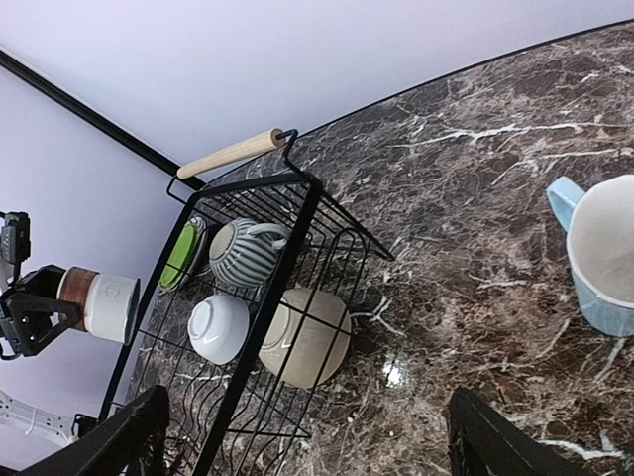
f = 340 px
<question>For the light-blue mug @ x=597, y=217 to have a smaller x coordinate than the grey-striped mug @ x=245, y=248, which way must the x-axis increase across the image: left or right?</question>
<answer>left</answer>
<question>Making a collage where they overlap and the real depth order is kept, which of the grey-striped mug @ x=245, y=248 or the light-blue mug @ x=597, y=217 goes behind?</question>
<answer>the grey-striped mug</answer>
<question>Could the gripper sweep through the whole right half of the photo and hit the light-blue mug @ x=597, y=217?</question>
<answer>yes</answer>
